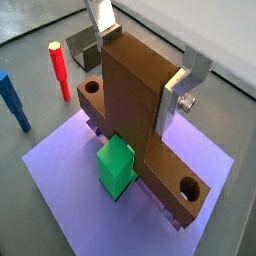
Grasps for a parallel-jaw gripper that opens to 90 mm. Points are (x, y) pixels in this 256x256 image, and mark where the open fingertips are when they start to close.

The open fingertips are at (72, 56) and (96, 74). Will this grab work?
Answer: No

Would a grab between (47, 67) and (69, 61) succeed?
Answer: Yes

